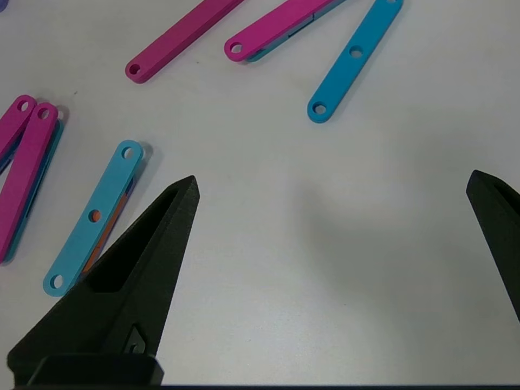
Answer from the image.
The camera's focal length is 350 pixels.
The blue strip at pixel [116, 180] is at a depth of twenty-five centimetres.
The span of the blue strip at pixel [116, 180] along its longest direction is twelve centimetres.
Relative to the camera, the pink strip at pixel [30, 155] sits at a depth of twenty-six centimetres.
